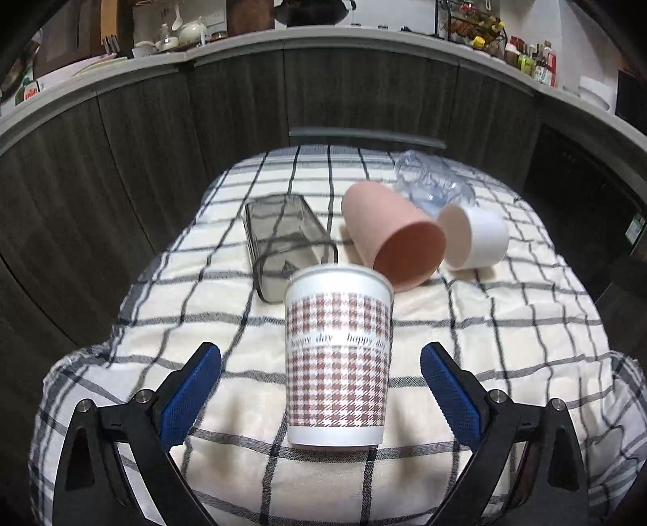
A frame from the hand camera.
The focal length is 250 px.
Question: Range to the pink cup at (390, 234)?
Answer: 172 millimeters.

Question: depth of the paper cup at (337, 356)
Answer: 114 millimeters.

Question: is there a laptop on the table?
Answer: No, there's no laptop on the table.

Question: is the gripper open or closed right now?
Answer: The gripper is open, with its two blue-padded fingers spread apart.

Question: Compute the depth of the white cup at (473, 237) in camera coordinates.
Answer: 190 millimeters.

Question: Find the depth of the checked cloth at (505, 323).
Answer: 185 millimeters.

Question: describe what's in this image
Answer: A gripper with blue-padded fingers faces a patterned paper cup standing on a checked cloth, with a pink cup, a white cup and clear containers lying behind it and a kitchen counter in the background.

